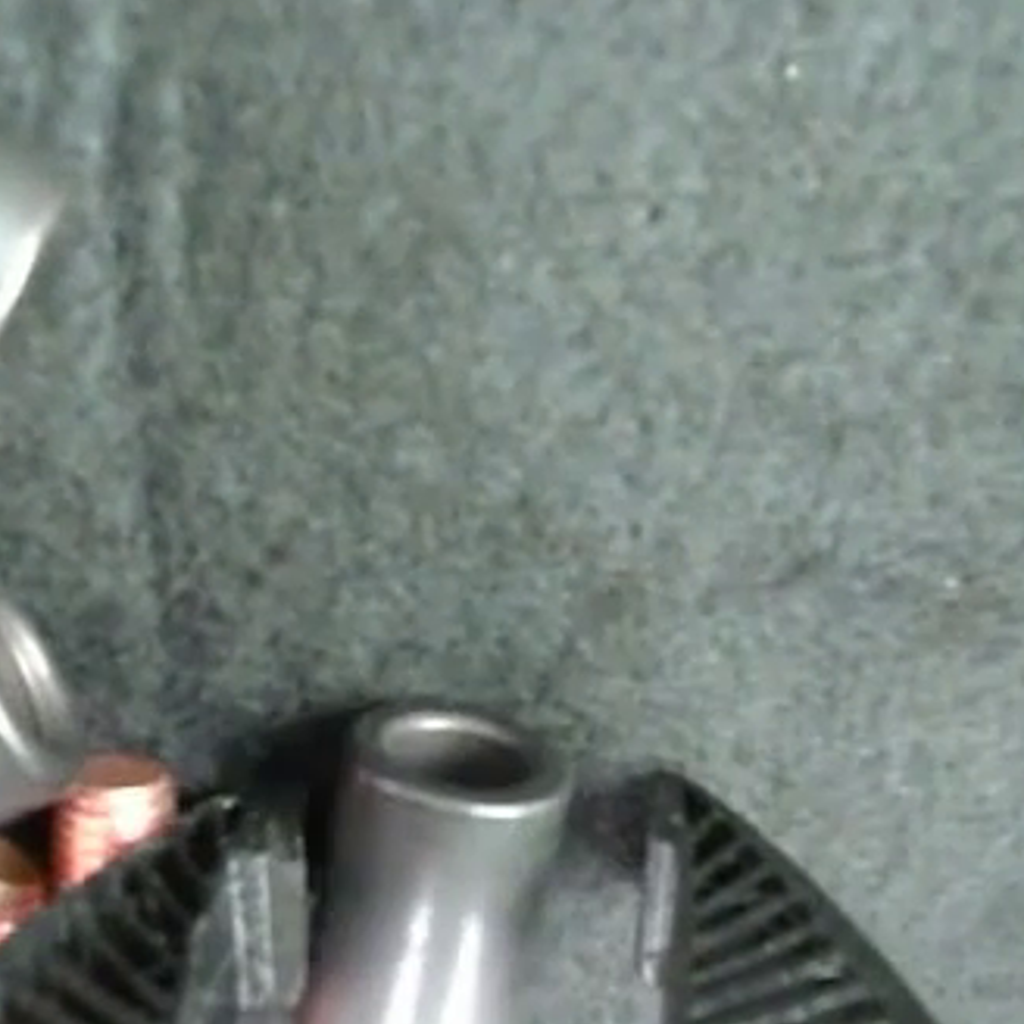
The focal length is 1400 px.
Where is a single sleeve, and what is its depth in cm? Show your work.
Pixel: (416, 988)
Opposite edges: (316, 916), (512, 968)
Apparent size = sqrt((512 - 316)^2 + (968 - 916)^2) = 203 px
Physical size: about 1.7 cm
Depth = focal length * physical size / apparent size = 1400 * 1.7 / 203 = 11.7 cm
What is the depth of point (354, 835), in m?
0.115
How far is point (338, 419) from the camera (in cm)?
10.8
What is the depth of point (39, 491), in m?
0.107
